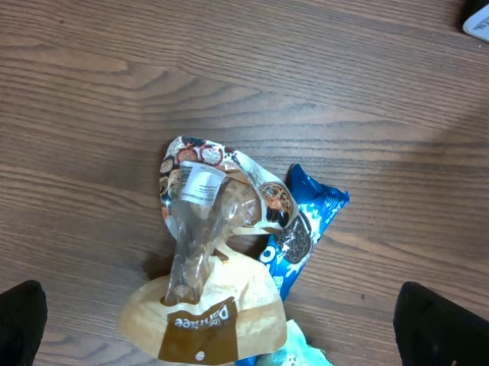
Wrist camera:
Prompt: Move the jaws to point at the snack packet at pixel <201, 318>: how far each way?
A) left 1 cm, up 16 cm
B) left 1 cm, down 16 cm
Response: B

Prompt: Based on this wrist cam shot, is the blue packet at pixel <321, 199> left of where the TCP is now?
A) No
B) Yes
Response: A

Prompt: How far forward is the blue packet at pixel <321, 199>, measured from the fingertips along where the gripper points?
A) 29 cm
B) 19 cm
Response: B

Prompt: How much does the wrist need to advance for the fingertips to be even with the snack packet at pixel <201, 318>?
A) 23 cm
B) 66 cm
C) 39 cm
D) 14 cm
Response: D

